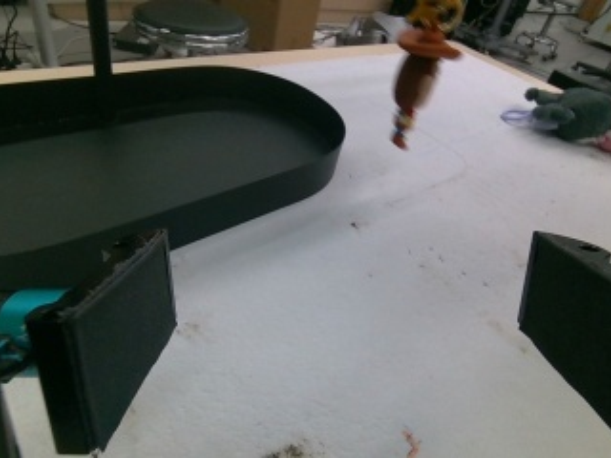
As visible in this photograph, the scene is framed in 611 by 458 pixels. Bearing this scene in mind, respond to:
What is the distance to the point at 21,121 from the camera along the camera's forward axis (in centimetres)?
28.1

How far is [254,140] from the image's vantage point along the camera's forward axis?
1.107 ft

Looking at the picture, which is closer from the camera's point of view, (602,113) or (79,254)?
(79,254)

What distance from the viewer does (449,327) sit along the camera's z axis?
0.226 metres

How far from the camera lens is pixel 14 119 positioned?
277mm

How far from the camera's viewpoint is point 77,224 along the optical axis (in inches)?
8.99

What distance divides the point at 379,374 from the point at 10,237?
198 mm

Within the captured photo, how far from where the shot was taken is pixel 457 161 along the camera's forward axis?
0.395 m

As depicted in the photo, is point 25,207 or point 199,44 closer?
point 25,207

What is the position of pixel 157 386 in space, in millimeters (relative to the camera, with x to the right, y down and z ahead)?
(-60, 64, 168)

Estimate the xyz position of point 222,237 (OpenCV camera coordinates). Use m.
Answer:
(-0.049, 0.005, 0.245)

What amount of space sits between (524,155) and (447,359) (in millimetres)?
321

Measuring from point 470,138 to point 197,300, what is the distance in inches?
14.28

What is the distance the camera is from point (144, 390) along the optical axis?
0.544 ft

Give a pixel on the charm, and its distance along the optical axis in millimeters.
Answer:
(417, 65), 245 millimeters

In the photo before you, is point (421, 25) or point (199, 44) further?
point (199, 44)

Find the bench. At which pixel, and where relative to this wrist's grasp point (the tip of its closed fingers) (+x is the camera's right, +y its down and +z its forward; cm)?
[379, 287], offset (3.3, 2.6, 12.6)

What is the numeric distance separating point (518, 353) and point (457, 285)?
5.1 centimetres

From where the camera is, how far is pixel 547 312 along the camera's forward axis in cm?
8.4
